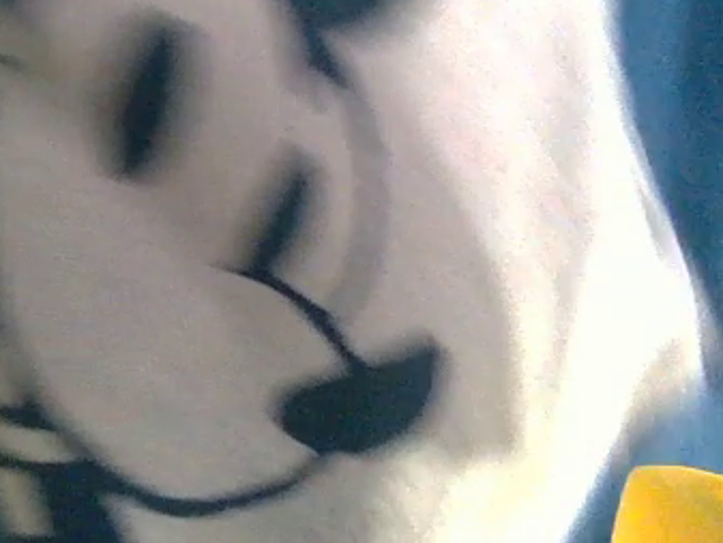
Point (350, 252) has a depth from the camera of 0.10 m.
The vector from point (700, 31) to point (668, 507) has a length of 0.08 m.
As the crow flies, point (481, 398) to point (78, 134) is 0.06 m.
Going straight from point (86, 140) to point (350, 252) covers 0.03 m.
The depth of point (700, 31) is 0.14 m.
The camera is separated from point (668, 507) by 0.09 m.
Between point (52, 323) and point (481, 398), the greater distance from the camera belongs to point (481, 398).
